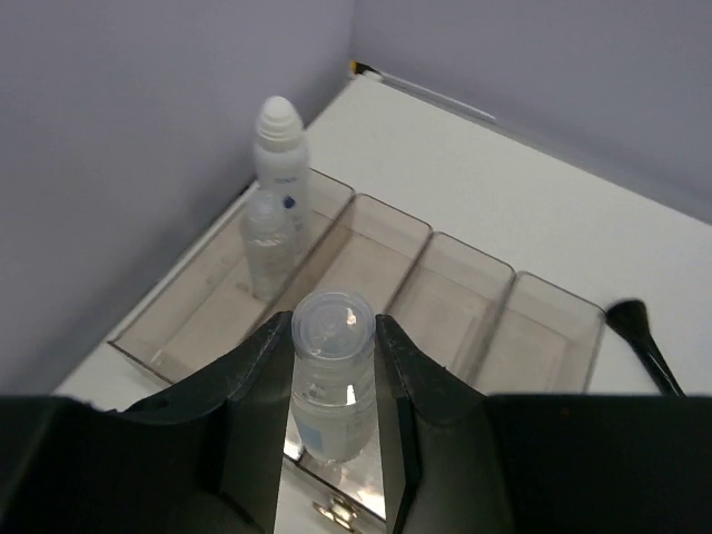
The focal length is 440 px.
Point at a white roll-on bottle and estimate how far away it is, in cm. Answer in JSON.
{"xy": [280, 141], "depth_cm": 31.5}
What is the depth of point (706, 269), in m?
0.46
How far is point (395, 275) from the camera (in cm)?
42.6
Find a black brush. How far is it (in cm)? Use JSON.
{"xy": [626, 316], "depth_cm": 40.0}
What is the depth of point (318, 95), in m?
0.58
